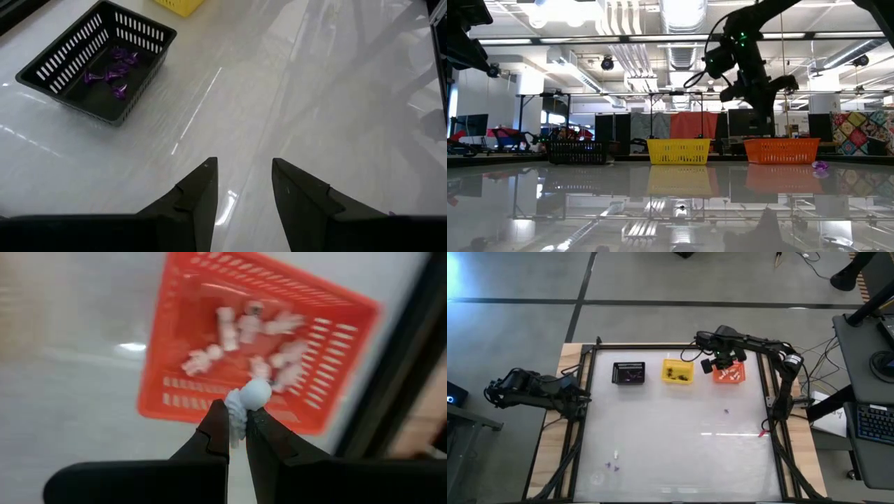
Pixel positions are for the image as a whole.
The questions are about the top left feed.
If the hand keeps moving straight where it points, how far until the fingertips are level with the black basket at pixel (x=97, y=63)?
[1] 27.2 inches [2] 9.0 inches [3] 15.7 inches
2
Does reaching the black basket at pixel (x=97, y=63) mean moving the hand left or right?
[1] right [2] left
2
